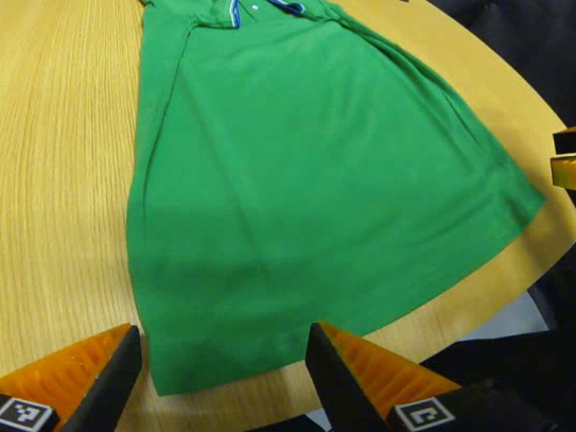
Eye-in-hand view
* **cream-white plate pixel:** Cream-white plate not visible.
* **less depth (the spot at [401, 401] vs the spot at [358, 360]):** spot at [401, 401]
* **green polo shirt in view:** Yes.
